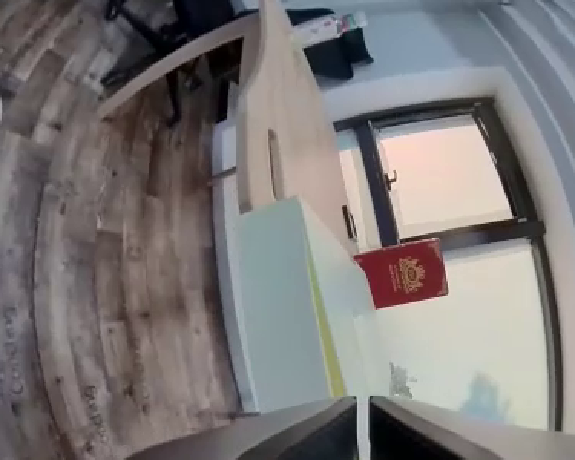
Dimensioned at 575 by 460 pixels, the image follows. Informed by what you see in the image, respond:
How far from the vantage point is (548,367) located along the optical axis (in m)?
0.610

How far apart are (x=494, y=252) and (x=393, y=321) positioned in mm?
724

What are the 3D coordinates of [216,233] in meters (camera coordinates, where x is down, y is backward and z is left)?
(0.015, -1.340, 0.389)

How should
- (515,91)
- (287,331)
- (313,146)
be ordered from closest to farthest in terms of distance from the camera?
(287,331) → (313,146) → (515,91)

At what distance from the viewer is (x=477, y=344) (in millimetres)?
863

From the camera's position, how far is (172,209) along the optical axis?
1117 millimetres

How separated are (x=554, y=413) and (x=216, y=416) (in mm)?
1897

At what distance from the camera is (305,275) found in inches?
6.09

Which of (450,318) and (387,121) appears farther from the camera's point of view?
(387,121)

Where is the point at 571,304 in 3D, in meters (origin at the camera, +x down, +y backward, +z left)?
(0.293, -0.548, -1.371)

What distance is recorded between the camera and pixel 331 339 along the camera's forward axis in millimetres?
144

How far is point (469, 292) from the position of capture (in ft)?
3.161

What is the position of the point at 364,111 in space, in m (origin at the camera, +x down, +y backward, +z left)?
(-0.769, -1.386, -0.435)

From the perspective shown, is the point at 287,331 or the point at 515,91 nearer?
the point at 287,331

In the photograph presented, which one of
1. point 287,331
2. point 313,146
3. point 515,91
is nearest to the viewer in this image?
point 287,331

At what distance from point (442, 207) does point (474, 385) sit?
1078mm

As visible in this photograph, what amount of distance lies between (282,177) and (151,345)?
84.0 centimetres

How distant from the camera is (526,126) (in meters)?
0.824

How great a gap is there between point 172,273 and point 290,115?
0.851m

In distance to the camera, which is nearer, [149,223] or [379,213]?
[149,223]

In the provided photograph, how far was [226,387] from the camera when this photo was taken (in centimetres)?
99.8

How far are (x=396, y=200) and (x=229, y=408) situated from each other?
144.7 cm

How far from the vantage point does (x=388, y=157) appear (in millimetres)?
1381
